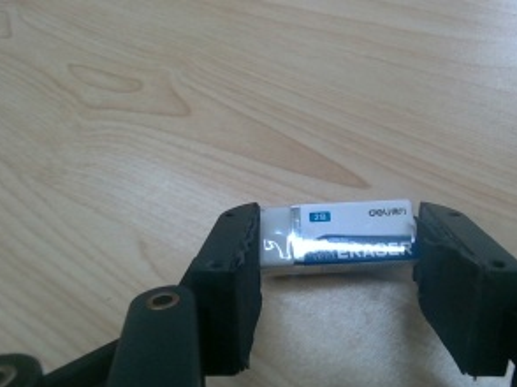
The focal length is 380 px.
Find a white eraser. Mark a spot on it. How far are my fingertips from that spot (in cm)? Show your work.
Where the fingertips would meet: at (335, 232), depth ~ 11.2 cm
White eraser: at (338, 238), depth ~ 9.0 cm
Ahead = object depth - fingertip depth = 9.0 - 11.2 = -2.2 cm
Right of the fingertips ~ -0.1 cm
Down from the fingertips ~ 0.0 cm
Distance = sqrt(ahead**2 + right**2 + down**2) = sqrt((-2.2)**2 + (-0.1)**2 + 0.0**2) = 2.2 cm
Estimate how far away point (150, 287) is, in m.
0.114
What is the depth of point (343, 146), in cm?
13.3
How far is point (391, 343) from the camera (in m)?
0.104
